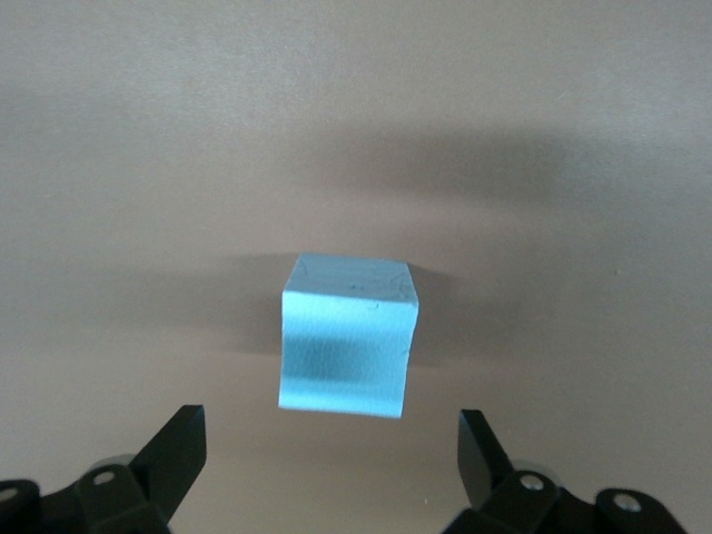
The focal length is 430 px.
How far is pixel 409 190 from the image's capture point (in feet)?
0.739

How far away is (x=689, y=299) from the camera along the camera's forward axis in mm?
244

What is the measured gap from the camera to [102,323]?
0.250 metres

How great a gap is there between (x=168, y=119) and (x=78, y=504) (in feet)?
0.583

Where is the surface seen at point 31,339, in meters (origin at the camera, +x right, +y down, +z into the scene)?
(-0.195, 0.041, 0.254)

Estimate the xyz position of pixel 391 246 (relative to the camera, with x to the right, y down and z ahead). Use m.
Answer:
(0.017, -0.014, 0.235)

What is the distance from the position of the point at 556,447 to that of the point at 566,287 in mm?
111

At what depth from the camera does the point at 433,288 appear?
243 millimetres

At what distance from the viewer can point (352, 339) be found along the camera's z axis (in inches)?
7.25

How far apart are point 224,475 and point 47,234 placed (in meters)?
0.183

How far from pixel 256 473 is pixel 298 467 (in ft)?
0.094

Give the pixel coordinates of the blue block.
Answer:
[346, 339]

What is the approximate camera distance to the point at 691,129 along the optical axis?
215mm

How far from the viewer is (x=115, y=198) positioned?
227mm

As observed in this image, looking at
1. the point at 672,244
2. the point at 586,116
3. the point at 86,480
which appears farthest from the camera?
the point at 672,244

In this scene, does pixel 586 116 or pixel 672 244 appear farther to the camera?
pixel 672 244

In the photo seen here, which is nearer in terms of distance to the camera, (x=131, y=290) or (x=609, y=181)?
(x=609, y=181)

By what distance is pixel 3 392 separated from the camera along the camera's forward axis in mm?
266
